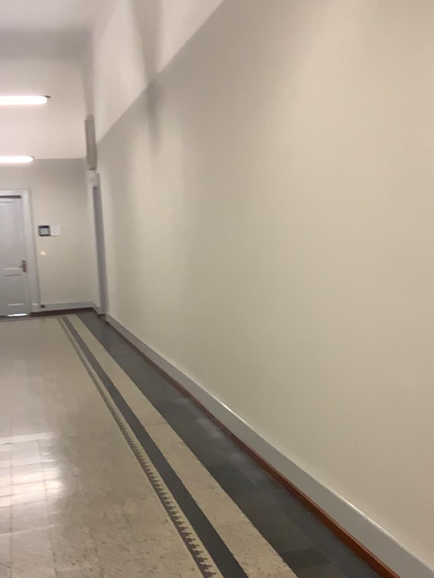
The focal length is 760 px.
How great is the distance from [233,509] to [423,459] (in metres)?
1.47

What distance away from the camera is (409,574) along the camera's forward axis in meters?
3.01

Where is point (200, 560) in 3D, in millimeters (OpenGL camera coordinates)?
(-75, -1268, -3498)

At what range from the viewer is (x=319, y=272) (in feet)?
12.4

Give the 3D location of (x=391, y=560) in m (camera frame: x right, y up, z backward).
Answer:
(0.74, -1.15, -3.17)

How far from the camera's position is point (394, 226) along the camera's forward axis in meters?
3.05

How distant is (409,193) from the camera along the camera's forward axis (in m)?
2.93

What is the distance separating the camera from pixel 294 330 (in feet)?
13.6

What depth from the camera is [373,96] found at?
10.4 ft

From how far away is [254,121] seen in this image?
4681mm

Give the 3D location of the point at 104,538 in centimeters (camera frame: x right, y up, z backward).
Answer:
(-57, -126, -378)

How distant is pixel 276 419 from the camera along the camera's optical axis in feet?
14.9

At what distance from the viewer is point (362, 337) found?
11.1ft
